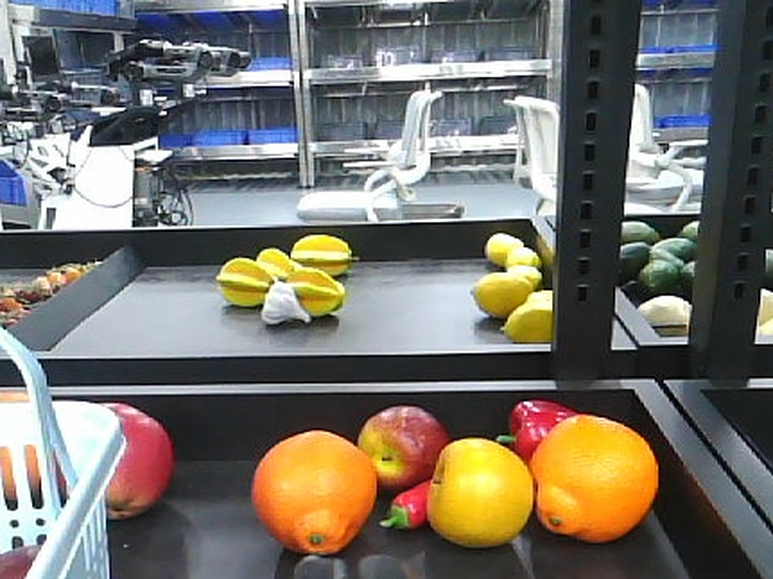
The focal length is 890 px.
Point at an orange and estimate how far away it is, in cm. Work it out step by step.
Location: (314, 490)
Edge pixels: (275, 539), (353, 442)
Size in the image = sqrt((353 - 275)^2 + (539 - 442)^2) = 124 px
Real size ≈ 9.4 cm
Depth = focal length * real size / size in the image = 890 * 9.4 / 124 = 67.5 cm
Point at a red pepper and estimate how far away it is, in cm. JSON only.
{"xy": [408, 511], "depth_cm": 70.3}
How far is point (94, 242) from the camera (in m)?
1.598
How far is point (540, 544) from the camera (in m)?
0.688
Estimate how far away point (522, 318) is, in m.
1.095
